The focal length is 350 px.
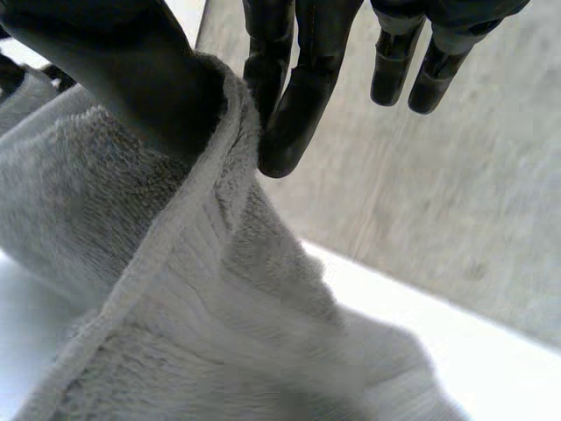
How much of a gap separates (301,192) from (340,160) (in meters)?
0.109

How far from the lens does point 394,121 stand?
64.8 cm

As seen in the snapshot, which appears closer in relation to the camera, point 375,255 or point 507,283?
point 507,283

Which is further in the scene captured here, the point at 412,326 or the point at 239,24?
the point at 239,24

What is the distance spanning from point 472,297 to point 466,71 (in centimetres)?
38.6

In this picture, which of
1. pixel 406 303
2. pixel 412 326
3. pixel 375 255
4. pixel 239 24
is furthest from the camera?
pixel 239 24

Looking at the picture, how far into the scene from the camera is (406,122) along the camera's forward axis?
2.090 ft

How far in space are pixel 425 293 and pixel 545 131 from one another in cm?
32.3

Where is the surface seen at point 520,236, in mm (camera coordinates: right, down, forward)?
(388, 46, 547)

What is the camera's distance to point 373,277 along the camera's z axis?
2.047ft

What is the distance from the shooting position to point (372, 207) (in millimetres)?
671

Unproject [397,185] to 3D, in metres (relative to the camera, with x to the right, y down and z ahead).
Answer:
(0.225, -0.042, 0.647)

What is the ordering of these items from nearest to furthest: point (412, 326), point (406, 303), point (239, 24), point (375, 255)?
point (412, 326), point (406, 303), point (375, 255), point (239, 24)

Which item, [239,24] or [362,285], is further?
[239,24]

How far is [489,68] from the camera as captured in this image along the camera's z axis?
0.567 metres

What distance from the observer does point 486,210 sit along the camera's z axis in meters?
0.572

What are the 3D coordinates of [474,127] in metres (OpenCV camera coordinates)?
(0.333, -0.135, 0.579)

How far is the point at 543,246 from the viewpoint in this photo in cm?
53.1

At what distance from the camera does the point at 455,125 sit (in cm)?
59.4

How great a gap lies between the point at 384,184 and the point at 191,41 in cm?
61.8

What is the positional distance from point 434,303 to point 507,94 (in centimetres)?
36.3

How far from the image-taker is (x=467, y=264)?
58.6 cm

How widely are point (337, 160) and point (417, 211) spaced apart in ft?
0.609
